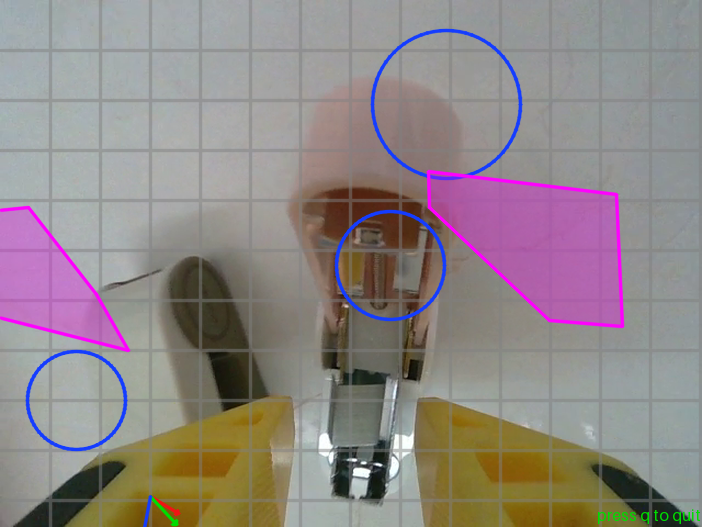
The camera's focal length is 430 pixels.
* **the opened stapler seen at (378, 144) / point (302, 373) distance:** 4 in.
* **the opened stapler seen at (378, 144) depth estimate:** 2 in.
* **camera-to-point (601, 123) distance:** 4 in.
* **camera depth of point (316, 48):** 4 in.
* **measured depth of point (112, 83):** 5 in.
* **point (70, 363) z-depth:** 5 in.
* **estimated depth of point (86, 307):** 5 in.
